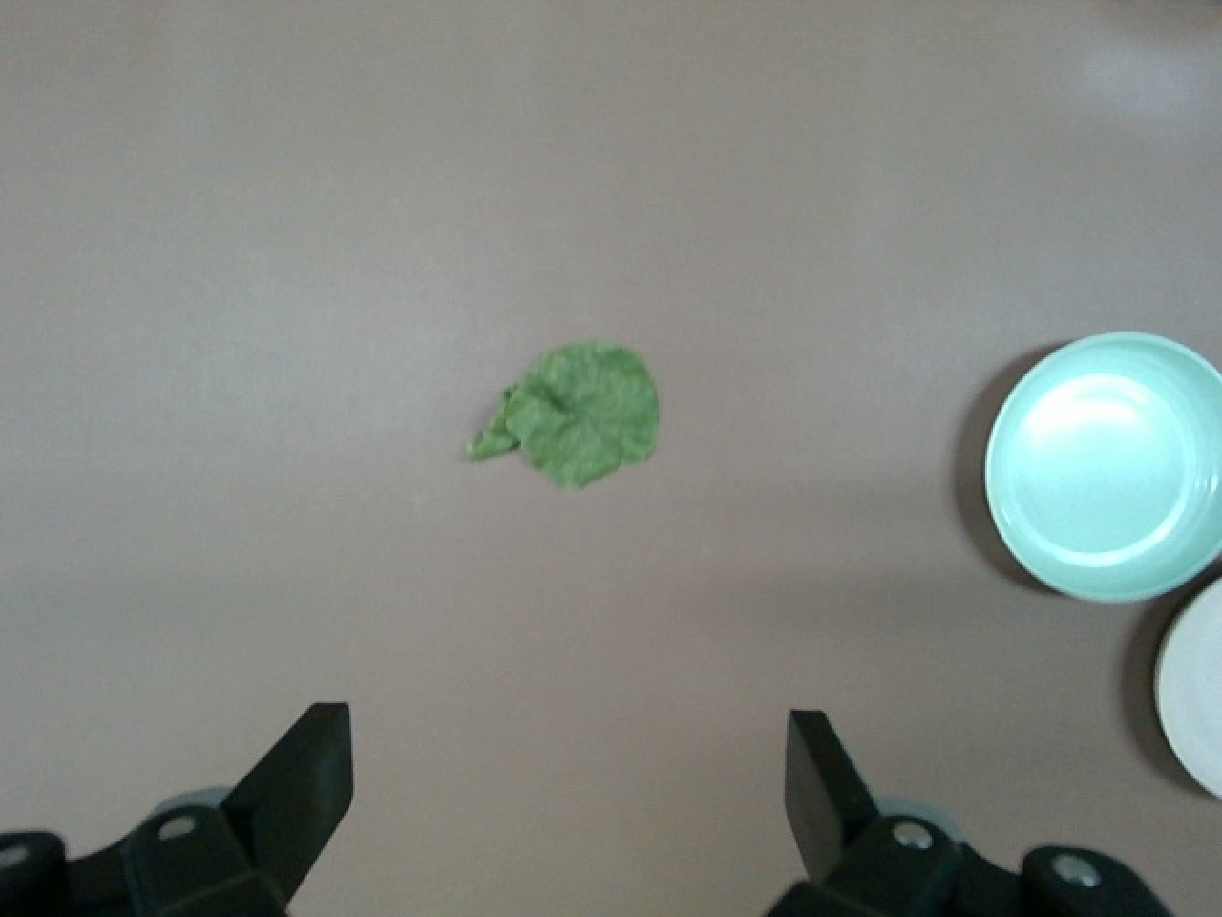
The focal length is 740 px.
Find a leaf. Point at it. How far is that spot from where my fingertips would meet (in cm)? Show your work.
Where the fingertips would meet: pixel (570, 746), depth ≈ 16.4 cm
Leaf: pixel (573, 411), depth ≈ 55.8 cm
Forward = object depth - fingertip depth = 55.8 - 16.4 = 39.4 cm
Right of the fingertips ≈ -2.2 cm
Down from the fingertips ≈ -10.4 cm
Distance = √(forward² + right² + down²) = √(39.4² + (-2.2)² + (-10.4)²) = 40.8 cm
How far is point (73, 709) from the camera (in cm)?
58.3
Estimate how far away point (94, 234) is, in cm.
55.7
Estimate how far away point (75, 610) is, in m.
0.578
